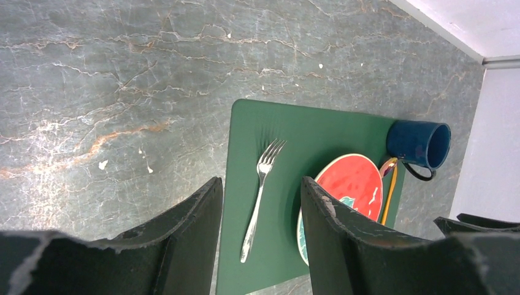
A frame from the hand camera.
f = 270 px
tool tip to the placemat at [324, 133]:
0.313 m
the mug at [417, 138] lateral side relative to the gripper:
Right
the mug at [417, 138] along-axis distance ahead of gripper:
0.240 m
